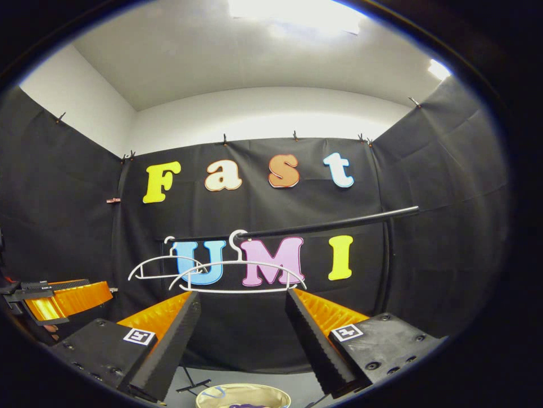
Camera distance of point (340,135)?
~1.36 m

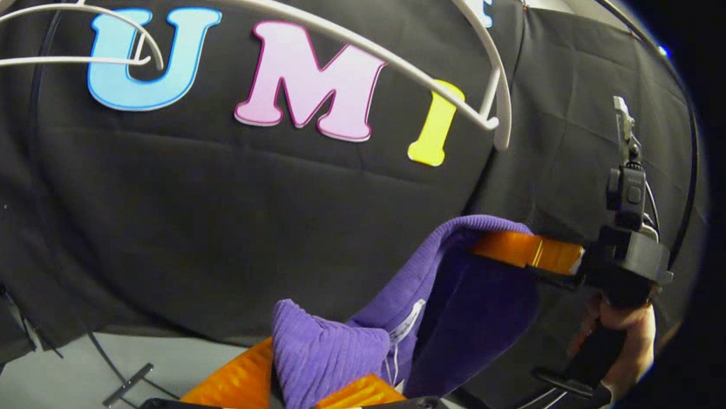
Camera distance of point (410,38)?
~0.64 m

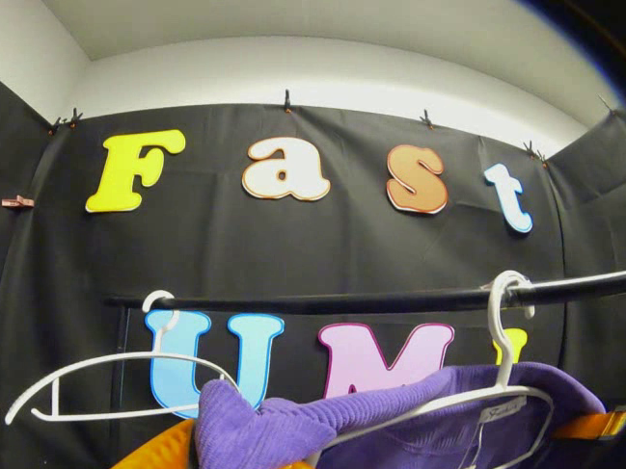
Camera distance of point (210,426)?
~0.10 m

